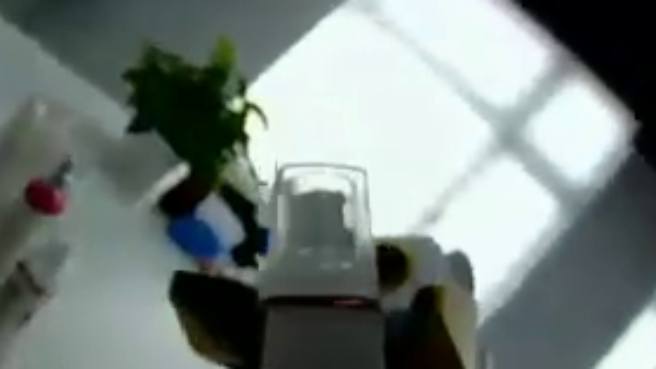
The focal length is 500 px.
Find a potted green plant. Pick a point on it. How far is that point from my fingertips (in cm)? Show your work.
Where the fingertips would meet: pixel (298, 364), depth ~ 12.4 cm
Potted green plant: pixel (198, 109), depth ~ 110.1 cm
Forward = object depth - fingertip depth = 110.1 - 12.4 = 97.7 cm
Right of the fingertips ~ -24.4 cm
Down from the fingertips ~ -19.1 cm
Distance = sqrt(forward**2 + right**2 + down**2) = sqrt(97.7**2 + (-24.4)**2 + (-19.1)**2) = 102.5 cm
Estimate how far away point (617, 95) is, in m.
2.55
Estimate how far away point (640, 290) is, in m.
2.29
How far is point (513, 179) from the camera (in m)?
2.49
